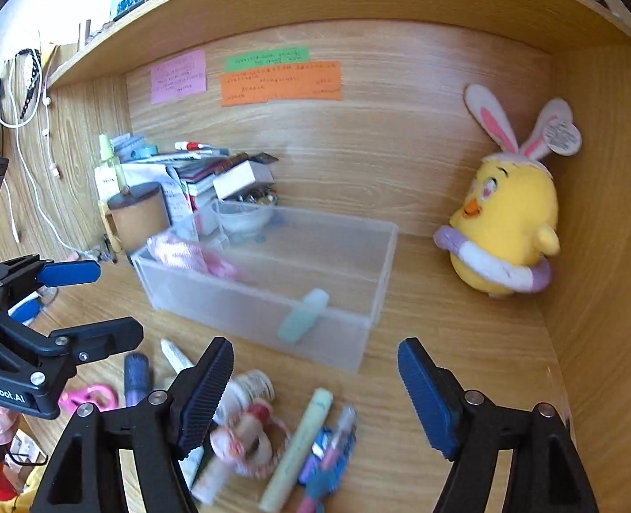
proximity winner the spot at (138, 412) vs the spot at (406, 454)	The spot at (138, 412).
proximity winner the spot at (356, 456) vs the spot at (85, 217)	The spot at (356, 456).
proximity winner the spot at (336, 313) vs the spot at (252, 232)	The spot at (336, 313).
